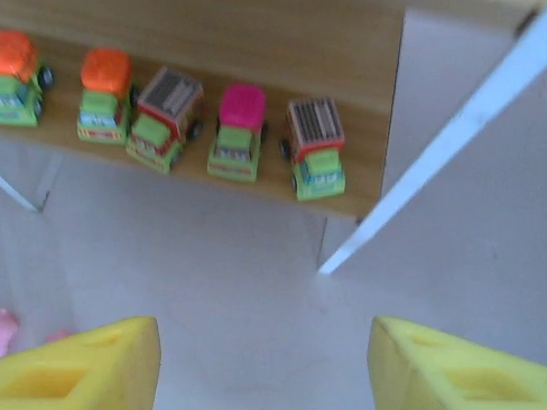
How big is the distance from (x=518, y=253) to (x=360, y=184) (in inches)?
10.20

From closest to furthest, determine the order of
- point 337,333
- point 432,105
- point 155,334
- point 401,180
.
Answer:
point 155,334 → point 401,180 → point 337,333 → point 432,105

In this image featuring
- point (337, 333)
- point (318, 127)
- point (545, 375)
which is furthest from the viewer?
point (337, 333)

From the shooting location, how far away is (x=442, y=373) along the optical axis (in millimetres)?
71

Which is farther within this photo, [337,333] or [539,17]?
[337,333]

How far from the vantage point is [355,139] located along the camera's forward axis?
283 mm

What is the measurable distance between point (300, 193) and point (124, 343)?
189 mm

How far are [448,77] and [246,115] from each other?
0.35m

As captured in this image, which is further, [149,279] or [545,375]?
[149,279]

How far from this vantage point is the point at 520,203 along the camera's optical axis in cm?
46.0

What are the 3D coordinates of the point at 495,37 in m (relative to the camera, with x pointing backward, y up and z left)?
(-0.530, 0.204, -0.270)

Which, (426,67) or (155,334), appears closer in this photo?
(155,334)

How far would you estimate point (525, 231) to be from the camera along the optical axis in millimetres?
450

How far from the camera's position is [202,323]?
395 millimetres

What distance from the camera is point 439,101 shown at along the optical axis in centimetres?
49.3

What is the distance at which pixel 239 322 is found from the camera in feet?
1.31

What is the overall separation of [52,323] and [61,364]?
0.36 metres

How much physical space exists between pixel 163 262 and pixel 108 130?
7.15 inches

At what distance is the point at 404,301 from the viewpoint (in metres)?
0.42

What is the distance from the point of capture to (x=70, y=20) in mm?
296

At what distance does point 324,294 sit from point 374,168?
0.564ft

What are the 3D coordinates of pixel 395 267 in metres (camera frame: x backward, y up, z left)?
(-0.427, -0.059, -0.116)

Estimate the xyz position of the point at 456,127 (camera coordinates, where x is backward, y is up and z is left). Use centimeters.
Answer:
(-15.6, 2.8, -6.5)
